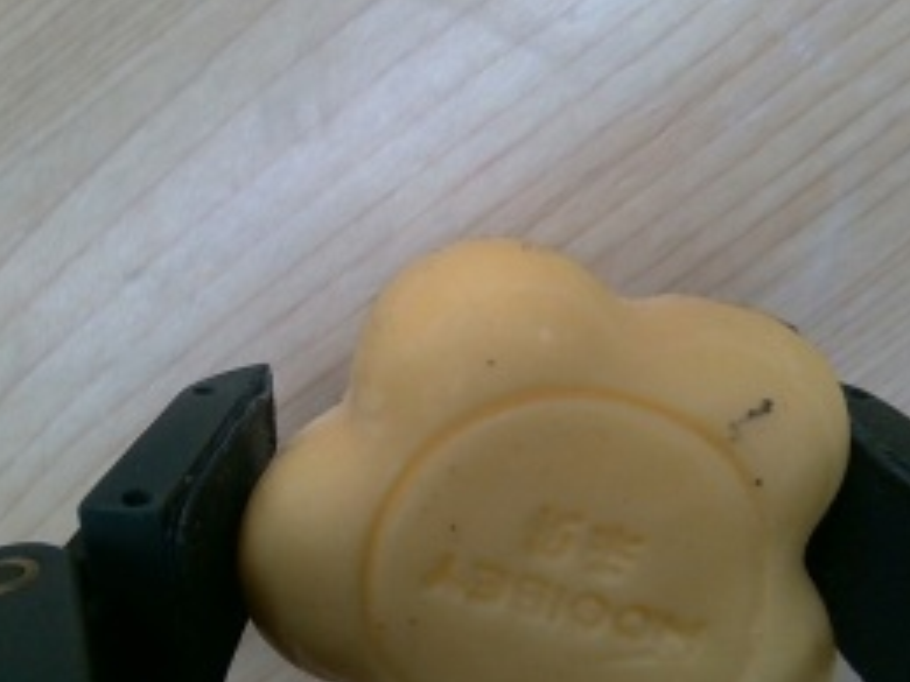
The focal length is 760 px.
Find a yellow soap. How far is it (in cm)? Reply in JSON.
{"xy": [530, 522], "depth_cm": 6.1}
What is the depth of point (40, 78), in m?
0.114
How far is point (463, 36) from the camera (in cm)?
11.1
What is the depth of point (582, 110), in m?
0.113
